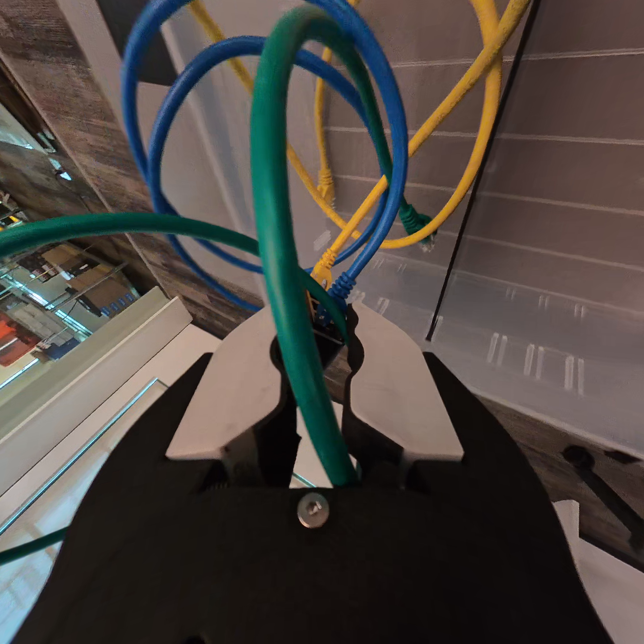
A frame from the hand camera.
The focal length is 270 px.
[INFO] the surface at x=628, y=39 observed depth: 4.8 in
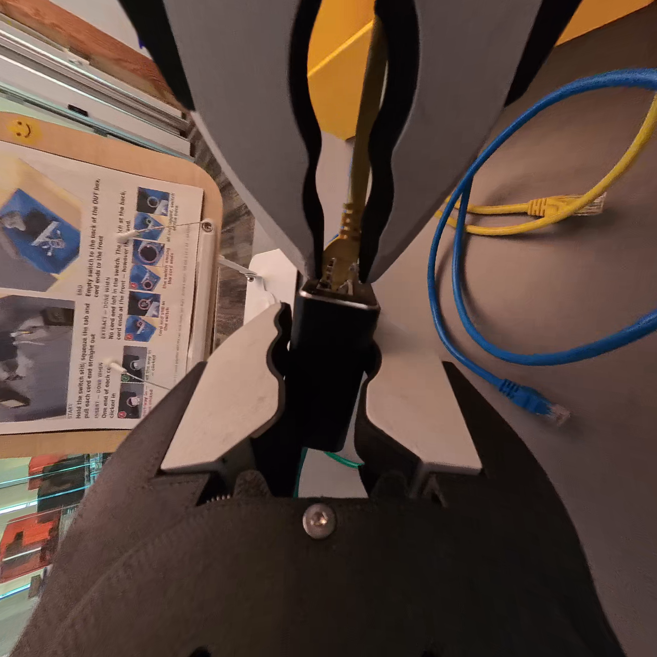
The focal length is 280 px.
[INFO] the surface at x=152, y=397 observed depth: 12.4 in
